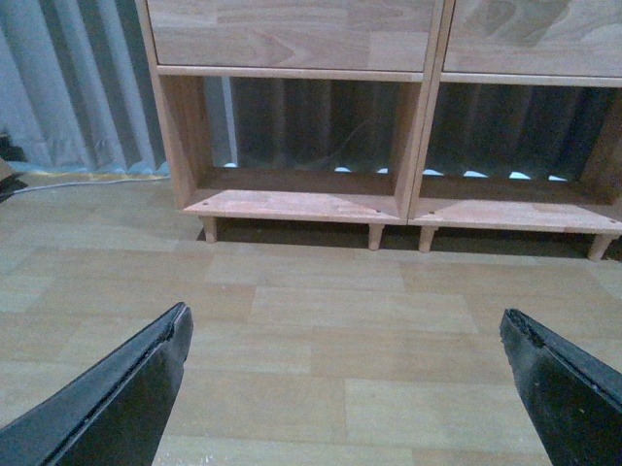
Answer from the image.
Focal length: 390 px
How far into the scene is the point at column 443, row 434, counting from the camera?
62.5 centimetres from the camera.
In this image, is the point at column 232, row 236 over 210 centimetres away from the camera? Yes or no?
No
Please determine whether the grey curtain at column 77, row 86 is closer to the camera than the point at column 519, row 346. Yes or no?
No
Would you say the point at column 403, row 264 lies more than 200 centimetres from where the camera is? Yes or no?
No
